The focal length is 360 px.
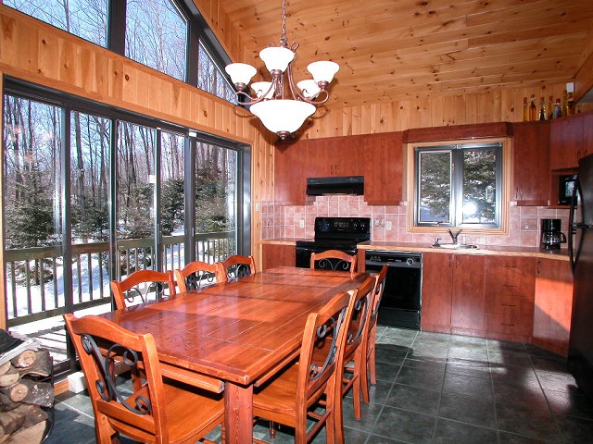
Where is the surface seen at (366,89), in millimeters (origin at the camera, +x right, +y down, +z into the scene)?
(823, -1563, 4176)

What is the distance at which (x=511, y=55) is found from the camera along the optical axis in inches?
134

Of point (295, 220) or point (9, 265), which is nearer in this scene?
point (9, 265)

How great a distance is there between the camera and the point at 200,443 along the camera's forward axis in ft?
6.45

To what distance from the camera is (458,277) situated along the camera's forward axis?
3.56m

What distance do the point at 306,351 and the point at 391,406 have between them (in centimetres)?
133

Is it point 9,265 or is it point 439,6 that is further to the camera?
point 439,6

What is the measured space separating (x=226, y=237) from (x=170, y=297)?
7.35 feet

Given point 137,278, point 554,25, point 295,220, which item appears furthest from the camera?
point 295,220

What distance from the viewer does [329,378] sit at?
1671 millimetres

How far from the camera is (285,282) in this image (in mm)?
2480

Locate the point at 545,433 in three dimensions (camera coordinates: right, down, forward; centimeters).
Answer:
(141, 120, 201)

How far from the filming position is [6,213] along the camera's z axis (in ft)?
7.29

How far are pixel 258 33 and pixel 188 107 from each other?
132 centimetres

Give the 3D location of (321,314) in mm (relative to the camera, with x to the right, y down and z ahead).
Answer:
(96, 347, 1338)

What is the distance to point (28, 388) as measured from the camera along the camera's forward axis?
6.37 ft

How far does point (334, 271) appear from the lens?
9.49 feet

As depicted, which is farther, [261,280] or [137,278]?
[261,280]

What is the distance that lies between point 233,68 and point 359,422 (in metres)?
2.21

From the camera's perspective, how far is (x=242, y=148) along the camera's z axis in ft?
14.2

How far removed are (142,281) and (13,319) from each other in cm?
116

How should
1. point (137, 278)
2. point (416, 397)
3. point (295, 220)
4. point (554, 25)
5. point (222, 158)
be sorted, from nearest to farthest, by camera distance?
point (137, 278) → point (416, 397) → point (554, 25) → point (222, 158) → point (295, 220)

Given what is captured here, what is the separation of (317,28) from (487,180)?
8.17 ft
